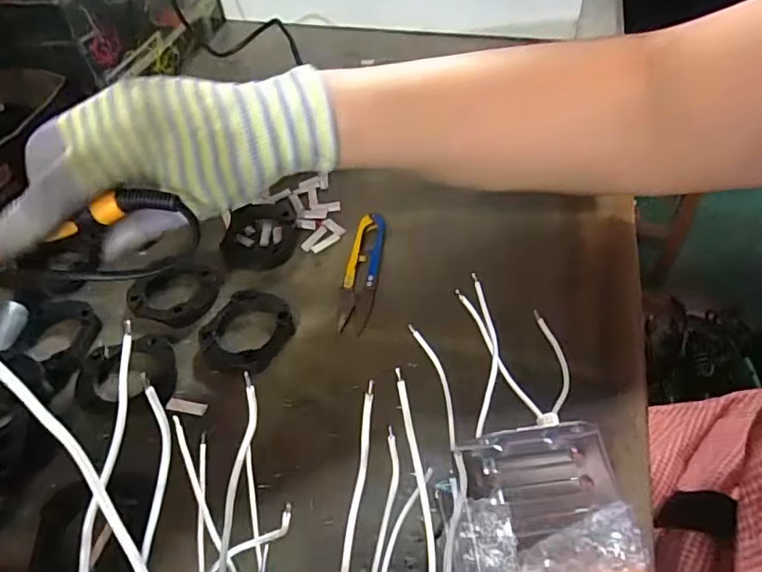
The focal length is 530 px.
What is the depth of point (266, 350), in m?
0.329
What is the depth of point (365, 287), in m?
0.349
